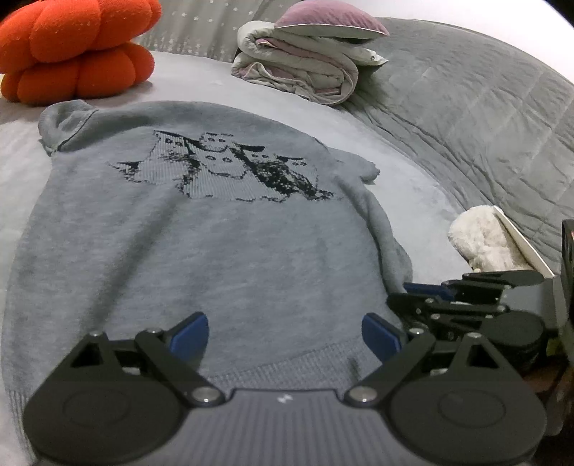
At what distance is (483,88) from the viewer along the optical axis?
1.719 feet

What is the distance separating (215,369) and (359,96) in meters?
1.148

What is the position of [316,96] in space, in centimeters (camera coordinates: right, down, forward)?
(12.2, -59.0, 88.5)

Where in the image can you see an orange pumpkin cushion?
(75,50)

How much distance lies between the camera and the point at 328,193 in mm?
331

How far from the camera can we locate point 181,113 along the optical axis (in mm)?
315

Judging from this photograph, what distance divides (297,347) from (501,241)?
1.547 ft

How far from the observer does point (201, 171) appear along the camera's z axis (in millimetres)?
259

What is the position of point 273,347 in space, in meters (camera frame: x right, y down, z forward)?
(-0.006, 0.057, 0.157)

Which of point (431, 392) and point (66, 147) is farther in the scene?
point (66, 147)

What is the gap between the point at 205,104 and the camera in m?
0.339

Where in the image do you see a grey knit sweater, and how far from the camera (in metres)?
(215,237), 0.205 metres

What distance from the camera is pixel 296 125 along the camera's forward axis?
0.524m

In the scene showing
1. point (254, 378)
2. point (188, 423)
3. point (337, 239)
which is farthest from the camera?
point (337, 239)

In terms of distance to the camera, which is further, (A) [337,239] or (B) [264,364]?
(A) [337,239]

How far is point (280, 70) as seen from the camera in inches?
32.29

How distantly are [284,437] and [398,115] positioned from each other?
98.0cm

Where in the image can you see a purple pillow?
(332, 19)

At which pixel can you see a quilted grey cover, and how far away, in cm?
[466,108], 57.4 cm

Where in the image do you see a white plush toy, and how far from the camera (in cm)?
(481,240), 39.2 cm

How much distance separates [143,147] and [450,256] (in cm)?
44.8

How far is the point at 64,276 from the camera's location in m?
0.127
